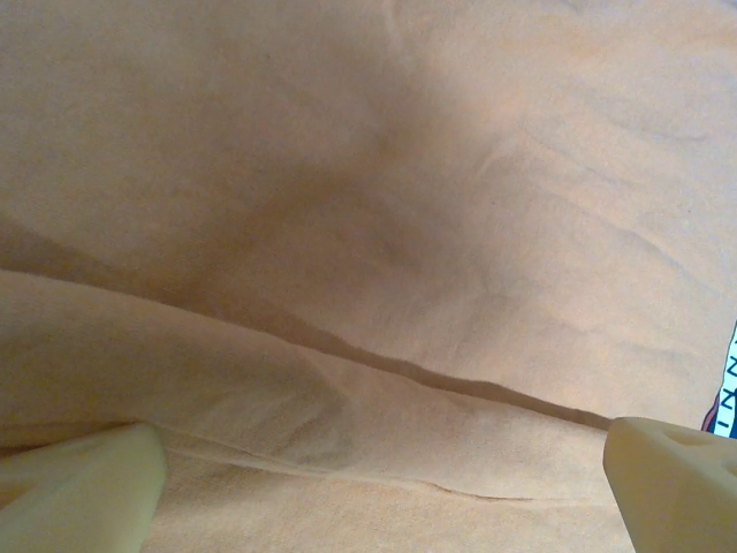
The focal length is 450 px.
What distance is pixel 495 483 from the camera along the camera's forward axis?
0.460 feet

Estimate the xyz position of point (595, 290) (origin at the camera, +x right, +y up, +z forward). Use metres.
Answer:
(0.086, -0.005, 0.171)

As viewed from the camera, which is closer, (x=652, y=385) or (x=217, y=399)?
(x=217, y=399)

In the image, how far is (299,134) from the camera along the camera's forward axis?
11.2cm

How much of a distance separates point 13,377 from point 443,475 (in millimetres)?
107

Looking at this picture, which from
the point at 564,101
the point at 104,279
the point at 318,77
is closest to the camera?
the point at 104,279

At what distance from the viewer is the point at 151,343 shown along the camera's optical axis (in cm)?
9.2

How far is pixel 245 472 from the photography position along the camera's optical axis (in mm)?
105

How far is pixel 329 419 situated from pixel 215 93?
8.1 cm

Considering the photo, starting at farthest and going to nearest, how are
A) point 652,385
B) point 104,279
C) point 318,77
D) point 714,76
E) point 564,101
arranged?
1. point 714,76
2. point 652,385
3. point 564,101
4. point 318,77
5. point 104,279

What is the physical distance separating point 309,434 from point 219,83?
0.278 feet

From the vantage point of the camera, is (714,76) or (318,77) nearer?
(318,77)

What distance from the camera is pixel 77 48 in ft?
0.291

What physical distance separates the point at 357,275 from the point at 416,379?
36 millimetres

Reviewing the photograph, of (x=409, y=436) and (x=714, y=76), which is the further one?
(x=714, y=76)

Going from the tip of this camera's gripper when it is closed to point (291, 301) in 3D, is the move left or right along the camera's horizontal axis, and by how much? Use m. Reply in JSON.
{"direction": "left", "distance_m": 0.022}

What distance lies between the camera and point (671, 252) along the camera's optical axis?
0.198 m

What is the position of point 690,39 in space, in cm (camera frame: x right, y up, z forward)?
(14.5, 10.8, 20.2)

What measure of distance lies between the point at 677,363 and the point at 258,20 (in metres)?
0.215

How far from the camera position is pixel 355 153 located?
12.0 cm

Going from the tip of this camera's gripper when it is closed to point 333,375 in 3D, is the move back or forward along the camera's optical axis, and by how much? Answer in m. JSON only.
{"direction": "forward", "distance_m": 0.019}

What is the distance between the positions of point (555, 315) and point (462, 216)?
5.4cm

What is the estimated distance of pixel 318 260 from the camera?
0.115 m

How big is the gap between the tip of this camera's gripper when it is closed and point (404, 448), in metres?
0.030

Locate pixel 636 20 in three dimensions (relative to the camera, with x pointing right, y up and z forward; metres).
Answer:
(0.108, 0.105, 0.182)

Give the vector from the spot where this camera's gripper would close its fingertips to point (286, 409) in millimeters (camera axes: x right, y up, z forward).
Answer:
(-22, 3, 11)

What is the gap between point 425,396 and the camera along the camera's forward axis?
0.422 feet
